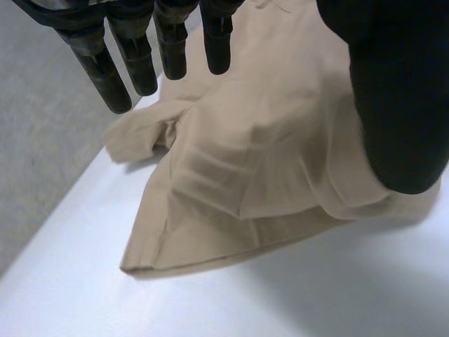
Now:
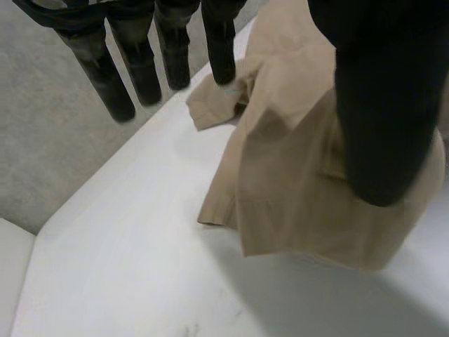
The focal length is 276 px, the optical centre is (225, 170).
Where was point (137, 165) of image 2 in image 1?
[73, 224]
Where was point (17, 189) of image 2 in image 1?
out of view
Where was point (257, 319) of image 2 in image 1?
out of view
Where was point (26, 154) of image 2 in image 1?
out of view
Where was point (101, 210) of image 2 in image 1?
[36, 283]
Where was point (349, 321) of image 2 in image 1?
out of view
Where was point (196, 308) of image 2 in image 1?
out of view
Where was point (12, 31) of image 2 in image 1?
out of view
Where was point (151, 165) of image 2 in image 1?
[87, 222]
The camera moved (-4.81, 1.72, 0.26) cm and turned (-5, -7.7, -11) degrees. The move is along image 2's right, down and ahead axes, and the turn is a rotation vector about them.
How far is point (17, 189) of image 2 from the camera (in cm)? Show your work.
In image 1: out of view, so can't triangulate
Depth by eye ≈ 63.1 cm
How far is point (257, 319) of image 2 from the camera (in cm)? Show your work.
In image 1: out of view, so can't triangulate
Depth by eye ≈ 19.2 cm
